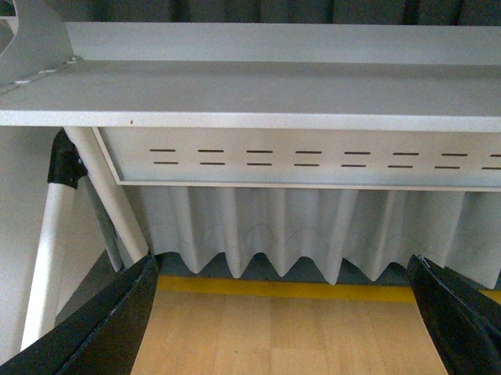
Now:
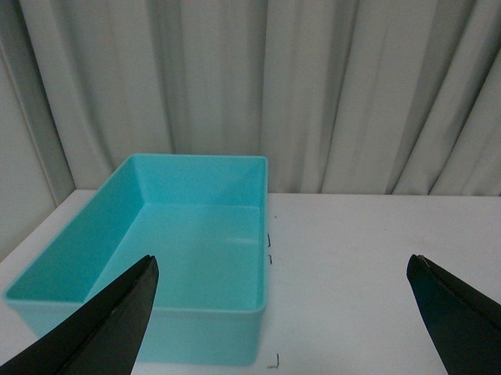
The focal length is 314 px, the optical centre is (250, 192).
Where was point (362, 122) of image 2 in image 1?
hidden
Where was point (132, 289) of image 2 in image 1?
on the gripper
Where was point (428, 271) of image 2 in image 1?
on the gripper
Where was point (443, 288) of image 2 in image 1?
on the gripper
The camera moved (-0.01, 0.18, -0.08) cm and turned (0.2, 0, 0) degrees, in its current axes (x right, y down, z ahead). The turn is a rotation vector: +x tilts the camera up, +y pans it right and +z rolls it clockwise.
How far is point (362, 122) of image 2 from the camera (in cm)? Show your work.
Match in image 1: hidden, so can't triangulate
Estimated depth ≈ 50.0 cm
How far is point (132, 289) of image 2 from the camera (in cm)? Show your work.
Match in image 1: it moves with the camera, so can't triangulate
Estimated depth ≈ 8.2 cm
